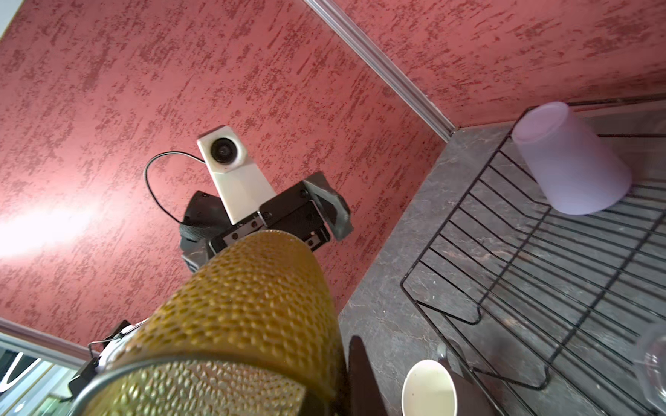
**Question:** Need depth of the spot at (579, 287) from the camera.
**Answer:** 0.317 m

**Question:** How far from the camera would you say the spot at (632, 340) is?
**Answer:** 0.260 m

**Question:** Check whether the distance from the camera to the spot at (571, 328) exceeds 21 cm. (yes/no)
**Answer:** Yes

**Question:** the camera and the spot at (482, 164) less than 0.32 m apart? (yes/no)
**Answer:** No

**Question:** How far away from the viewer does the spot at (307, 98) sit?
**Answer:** 0.681 m

